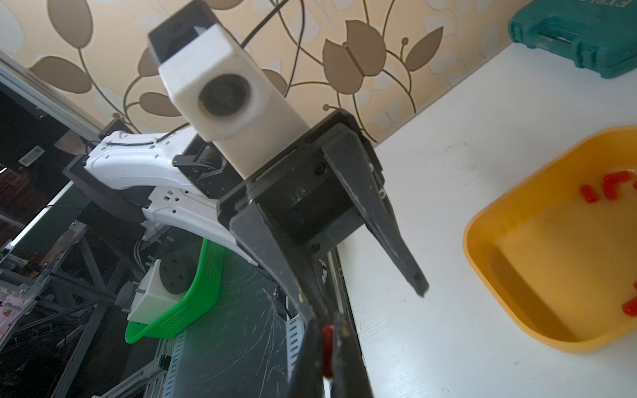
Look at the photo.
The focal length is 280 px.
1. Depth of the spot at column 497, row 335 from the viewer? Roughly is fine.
Somewhere near 34 cm.
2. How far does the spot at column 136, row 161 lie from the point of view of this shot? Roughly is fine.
I'd say 37 cm.
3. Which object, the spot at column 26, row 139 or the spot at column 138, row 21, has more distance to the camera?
The spot at column 26, row 139 is more distant.
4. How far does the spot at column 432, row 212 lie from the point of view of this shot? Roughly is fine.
Roughly 49 cm.
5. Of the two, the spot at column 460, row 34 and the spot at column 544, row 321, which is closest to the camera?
The spot at column 544, row 321 is in front.
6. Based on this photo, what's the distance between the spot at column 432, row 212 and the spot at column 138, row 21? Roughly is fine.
It comes to 66 cm.
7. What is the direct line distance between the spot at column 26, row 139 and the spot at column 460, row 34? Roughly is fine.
My estimate is 112 cm.
